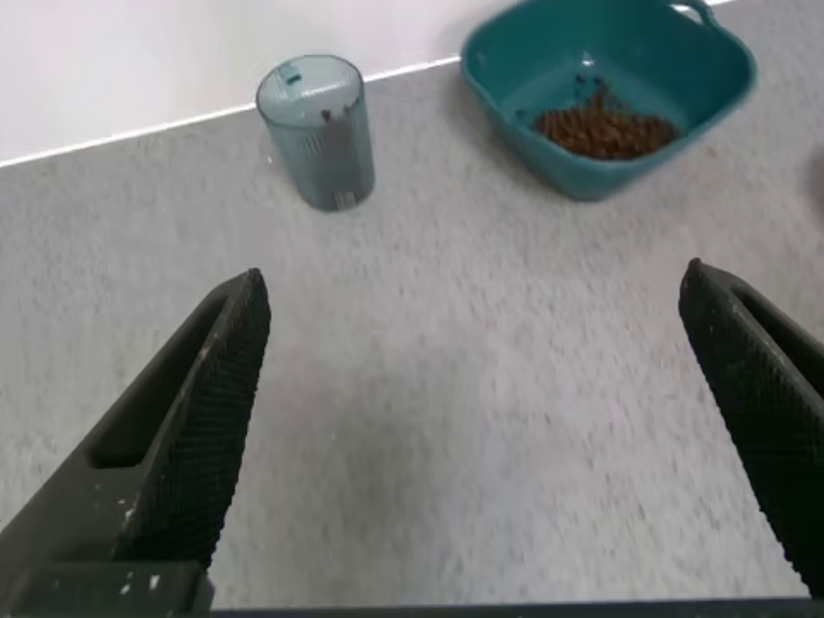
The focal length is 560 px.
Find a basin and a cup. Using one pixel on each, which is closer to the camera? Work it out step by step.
Basin: pixel (716, 69), depth ≈ 47.4 cm
Cup: pixel (315, 131), depth ≈ 40.8 cm
Compare the depths: 40.8 < 47.4
Answer: cup
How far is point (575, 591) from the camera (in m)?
0.345
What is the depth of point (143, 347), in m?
0.451
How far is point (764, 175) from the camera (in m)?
0.494
